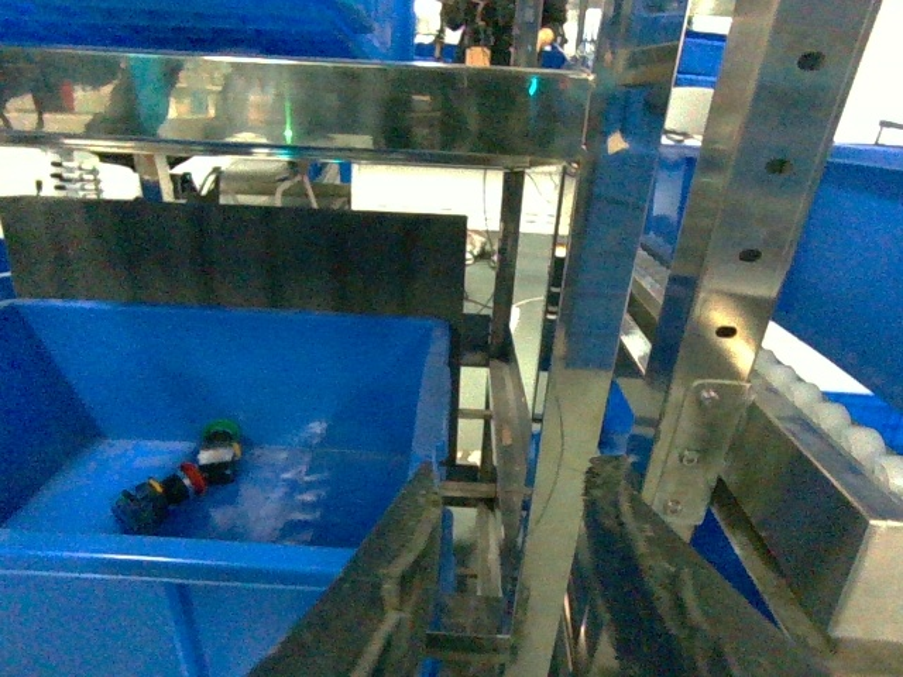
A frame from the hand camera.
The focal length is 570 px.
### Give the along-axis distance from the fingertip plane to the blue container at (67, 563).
Approximately 10.7 centimeters

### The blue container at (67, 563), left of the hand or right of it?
Left

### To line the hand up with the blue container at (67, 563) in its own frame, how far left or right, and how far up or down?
20.1 centimeters left; 15.8 centimeters down

